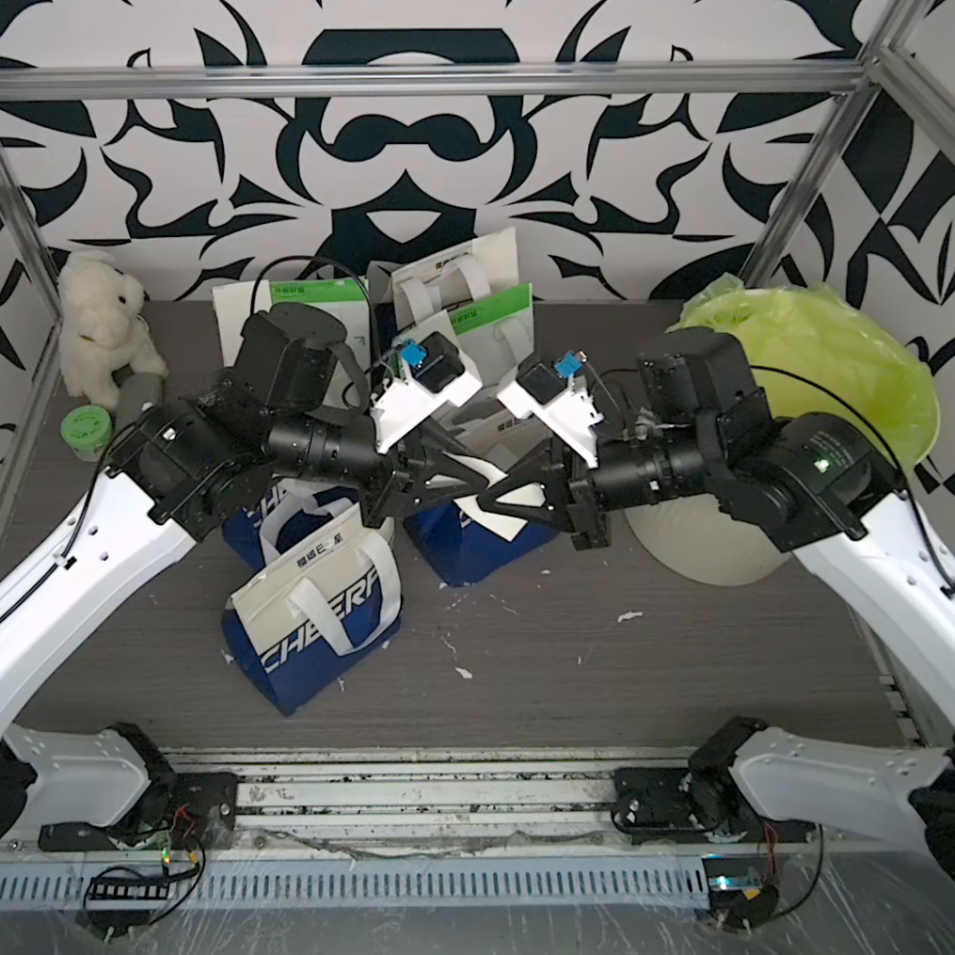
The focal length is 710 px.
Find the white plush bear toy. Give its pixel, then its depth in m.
(104, 328), 0.979 m
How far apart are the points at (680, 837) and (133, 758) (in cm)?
55.5
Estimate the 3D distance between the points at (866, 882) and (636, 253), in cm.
87.2
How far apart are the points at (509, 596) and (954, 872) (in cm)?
49.6
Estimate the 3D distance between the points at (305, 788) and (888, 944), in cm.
58.1
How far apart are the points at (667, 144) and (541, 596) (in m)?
0.686
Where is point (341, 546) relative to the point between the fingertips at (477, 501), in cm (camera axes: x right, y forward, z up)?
-11.9, 9.6, -6.0
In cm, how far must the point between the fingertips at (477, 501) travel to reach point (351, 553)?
17.2
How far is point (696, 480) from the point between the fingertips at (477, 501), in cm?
17.2
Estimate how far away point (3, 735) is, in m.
0.418
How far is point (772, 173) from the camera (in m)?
1.091
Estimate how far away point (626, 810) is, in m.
0.747
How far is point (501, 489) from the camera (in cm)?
58.3
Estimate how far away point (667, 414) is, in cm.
51.0
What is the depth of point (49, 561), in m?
0.424
